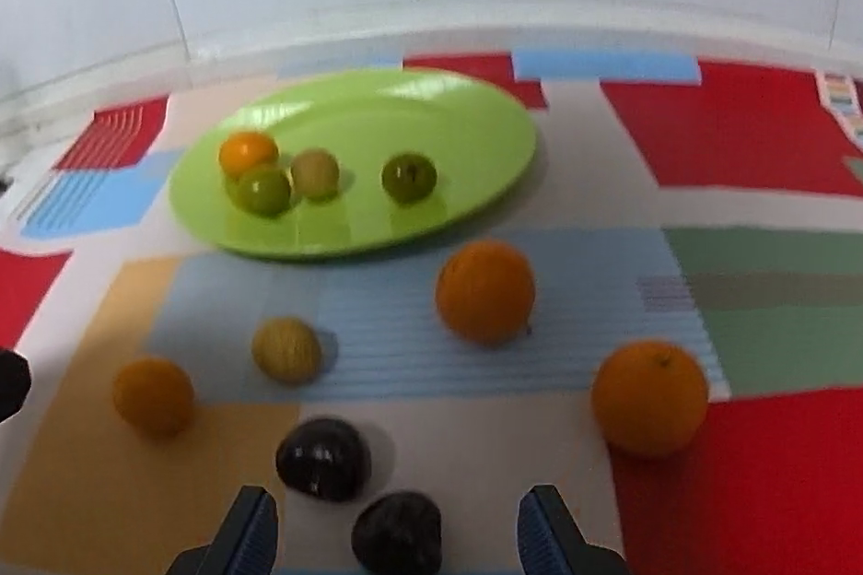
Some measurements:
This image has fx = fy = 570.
**Question:** Tell me the width of the small yellow fruit at x=284, y=349 in the real world.
**Answer:** approximately 2.7 cm

**Question:** Depth to the orange fruit at x=652, y=392, please.
**Answer:** approximately 16.5 cm

**Question:** Given the small yellow fruit at x=284, y=349 and the lime-green oval plate, return the one farther from the camera.
**Answer:** the lime-green oval plate

